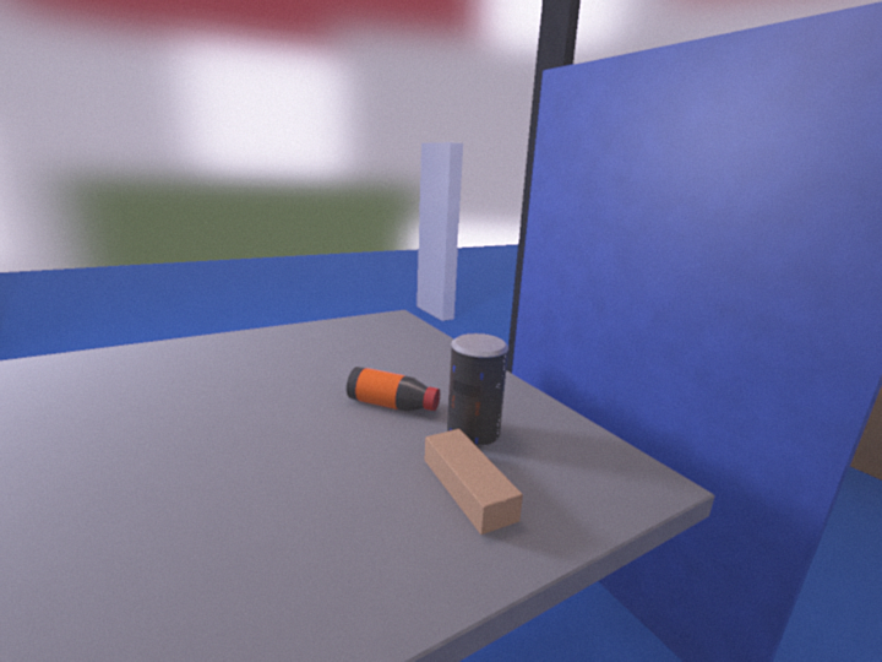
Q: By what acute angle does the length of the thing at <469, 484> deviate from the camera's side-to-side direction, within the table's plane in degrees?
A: 64°.
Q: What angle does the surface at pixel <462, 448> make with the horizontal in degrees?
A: 0°.
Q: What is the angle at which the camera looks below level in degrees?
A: 19°.
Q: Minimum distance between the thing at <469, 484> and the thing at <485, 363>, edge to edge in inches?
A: 0.5 inches.
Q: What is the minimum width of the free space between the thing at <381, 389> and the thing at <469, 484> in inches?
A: 3.0 inches.
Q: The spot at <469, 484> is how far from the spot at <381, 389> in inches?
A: 8.4 inches.
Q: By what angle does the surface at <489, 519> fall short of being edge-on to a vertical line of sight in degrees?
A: 0°.
